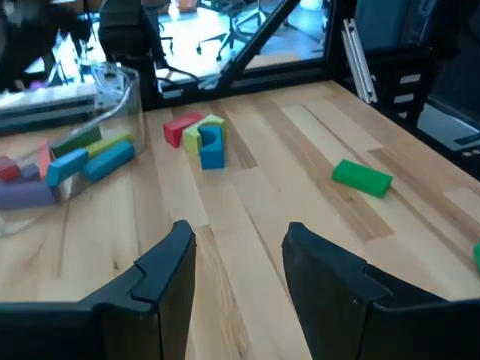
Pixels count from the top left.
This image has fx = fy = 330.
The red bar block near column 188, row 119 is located 38.9 cm from the end effector's fingertips.
